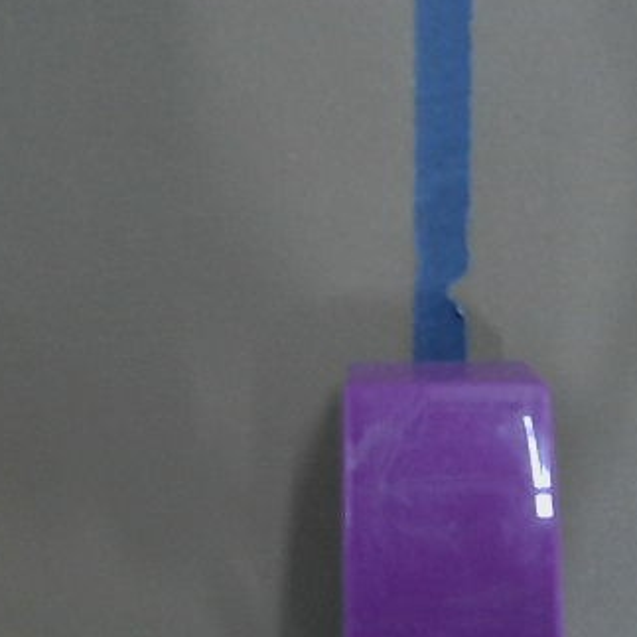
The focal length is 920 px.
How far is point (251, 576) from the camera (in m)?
0.170
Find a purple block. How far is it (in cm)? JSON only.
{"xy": [450, 497], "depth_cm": 13.5}
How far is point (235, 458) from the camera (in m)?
0.168
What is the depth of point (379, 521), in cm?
13.5
